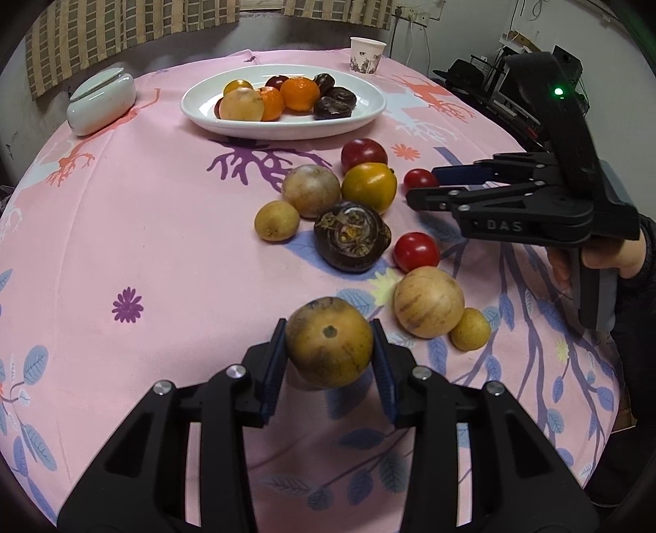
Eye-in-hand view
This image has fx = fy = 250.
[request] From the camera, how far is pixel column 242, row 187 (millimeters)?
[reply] 190 millimeters
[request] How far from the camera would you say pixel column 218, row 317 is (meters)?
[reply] 0.134 meters
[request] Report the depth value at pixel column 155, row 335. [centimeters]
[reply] 12.1 centimeters
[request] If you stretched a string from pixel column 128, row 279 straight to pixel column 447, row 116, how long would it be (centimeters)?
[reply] 47.6 centimeters
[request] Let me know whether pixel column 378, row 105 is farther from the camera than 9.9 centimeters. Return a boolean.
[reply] true
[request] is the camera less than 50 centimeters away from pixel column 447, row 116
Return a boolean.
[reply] true
